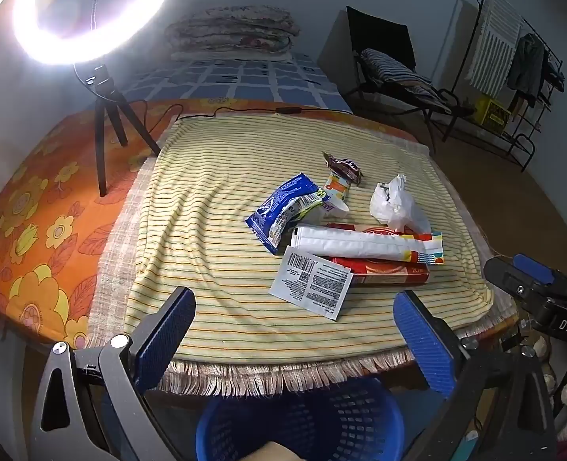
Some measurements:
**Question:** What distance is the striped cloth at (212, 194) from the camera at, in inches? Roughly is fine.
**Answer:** approximately 13 inches

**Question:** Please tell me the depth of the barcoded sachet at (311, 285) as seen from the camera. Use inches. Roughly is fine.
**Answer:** approximately 10 inches

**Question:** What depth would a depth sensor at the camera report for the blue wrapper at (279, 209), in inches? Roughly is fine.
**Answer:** approximately 11 inches

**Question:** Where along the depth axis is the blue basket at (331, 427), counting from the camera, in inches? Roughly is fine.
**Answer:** approximately 13 inches

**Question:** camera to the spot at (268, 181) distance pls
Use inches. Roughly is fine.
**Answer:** approximately 14 inches

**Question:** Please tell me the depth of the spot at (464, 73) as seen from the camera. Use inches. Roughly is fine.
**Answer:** approximately 47 inches

